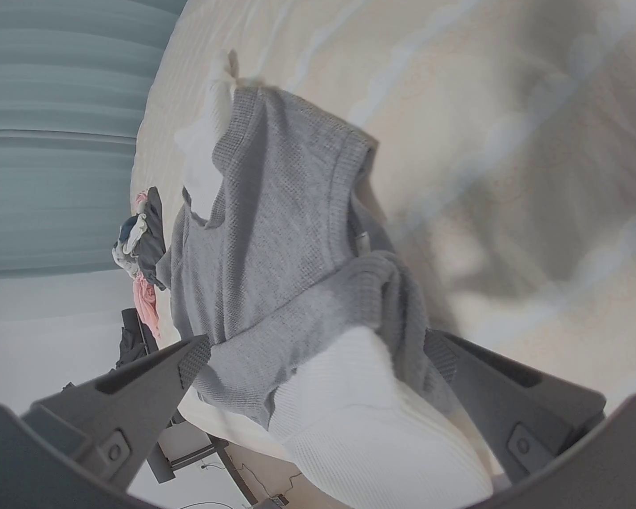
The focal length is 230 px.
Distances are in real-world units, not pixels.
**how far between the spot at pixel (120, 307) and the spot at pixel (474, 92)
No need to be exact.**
111 inches

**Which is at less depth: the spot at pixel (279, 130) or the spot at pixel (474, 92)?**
The spot at pixel (474, 92)

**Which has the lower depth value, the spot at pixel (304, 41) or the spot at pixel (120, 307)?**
The spot at pixel (304, 41)

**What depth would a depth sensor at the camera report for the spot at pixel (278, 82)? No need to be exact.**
7 inches

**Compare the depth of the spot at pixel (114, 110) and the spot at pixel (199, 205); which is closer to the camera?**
The spot at pixel (199, 205)

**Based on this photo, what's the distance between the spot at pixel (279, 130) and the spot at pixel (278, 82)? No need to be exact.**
2 inches

